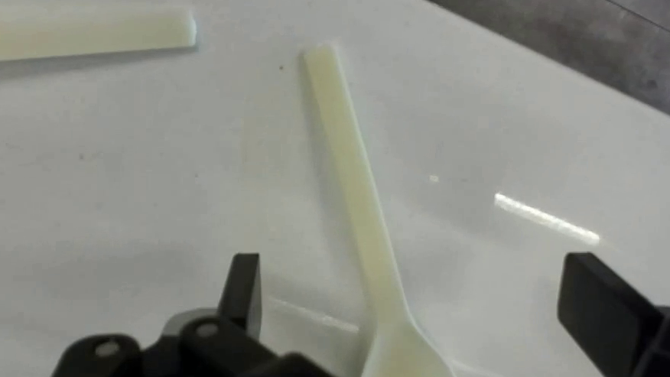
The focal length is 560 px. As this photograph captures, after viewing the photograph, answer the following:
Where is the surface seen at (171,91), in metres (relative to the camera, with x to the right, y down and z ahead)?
(-0.050, -0.030, 0.170)

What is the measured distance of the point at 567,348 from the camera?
8.41 inches

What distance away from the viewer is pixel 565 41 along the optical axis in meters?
1.079

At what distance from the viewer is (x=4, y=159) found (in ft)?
0.556

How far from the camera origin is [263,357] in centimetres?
9.9

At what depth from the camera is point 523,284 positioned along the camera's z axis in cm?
20.4

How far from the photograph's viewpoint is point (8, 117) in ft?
0.544

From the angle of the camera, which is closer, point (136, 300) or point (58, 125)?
point (58, 125)

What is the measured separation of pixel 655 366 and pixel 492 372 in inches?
4.88

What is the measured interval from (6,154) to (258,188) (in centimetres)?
7.8

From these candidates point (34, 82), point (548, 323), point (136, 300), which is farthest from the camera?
point (548, 323)

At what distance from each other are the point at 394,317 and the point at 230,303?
0.091 m

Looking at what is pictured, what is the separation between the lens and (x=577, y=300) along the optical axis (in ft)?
0.504

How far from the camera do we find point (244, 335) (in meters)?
0.112

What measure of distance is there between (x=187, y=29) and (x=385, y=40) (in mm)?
60

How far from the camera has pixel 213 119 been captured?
0.175 m

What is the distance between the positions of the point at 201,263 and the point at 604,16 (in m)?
1.092

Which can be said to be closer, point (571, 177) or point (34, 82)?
point (34, 82)

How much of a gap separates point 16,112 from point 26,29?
25mm

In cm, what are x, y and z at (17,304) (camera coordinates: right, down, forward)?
(-10.7, 3.9, 18.4)

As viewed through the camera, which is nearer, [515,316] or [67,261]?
[67,261]

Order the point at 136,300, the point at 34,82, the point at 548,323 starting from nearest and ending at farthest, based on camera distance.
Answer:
the point at 34,82, the point at 136,300, the point at 548,323

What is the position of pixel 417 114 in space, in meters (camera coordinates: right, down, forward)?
(0.026, -0.024, 0.182)
